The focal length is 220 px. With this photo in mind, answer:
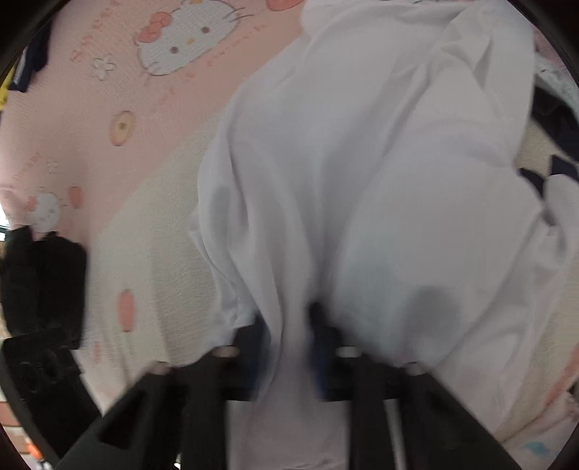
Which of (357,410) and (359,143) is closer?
(357,410)

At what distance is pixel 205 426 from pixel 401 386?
66 millimetres

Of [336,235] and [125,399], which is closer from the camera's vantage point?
[125,399]

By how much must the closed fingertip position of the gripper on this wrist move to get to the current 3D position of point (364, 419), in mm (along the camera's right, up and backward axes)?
(20, -12, 82)

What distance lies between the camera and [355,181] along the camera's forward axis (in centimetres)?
12.0

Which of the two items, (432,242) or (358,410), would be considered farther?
(432,242)

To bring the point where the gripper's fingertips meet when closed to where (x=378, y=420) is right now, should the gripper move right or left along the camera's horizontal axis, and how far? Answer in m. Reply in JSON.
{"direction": "right", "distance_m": 0.024}

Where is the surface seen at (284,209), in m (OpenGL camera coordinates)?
(-0.003, 0.021, -0.123)

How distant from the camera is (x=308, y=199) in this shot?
0.407ft

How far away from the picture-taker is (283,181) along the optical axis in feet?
0.41

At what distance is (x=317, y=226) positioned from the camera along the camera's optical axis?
123 mm

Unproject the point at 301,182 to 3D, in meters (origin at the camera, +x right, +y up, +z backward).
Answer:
(0.006, 0.038, -0.126)

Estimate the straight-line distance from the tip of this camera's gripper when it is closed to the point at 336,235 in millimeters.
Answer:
51

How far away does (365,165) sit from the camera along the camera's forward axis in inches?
4.65

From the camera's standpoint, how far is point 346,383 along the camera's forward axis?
0.07m

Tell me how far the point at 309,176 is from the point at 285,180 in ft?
0.05

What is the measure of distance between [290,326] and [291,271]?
2.9 cm

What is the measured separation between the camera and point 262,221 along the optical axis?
4.76 inches

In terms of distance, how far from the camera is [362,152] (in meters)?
0.12

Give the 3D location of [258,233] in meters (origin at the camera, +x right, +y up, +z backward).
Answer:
(-0.017, 0.008, -0.119)

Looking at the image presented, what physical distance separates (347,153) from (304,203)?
0.129 ft

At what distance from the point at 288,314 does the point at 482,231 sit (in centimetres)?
11.8

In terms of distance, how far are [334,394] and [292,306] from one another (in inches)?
2.08

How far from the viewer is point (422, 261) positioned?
0.326 feet
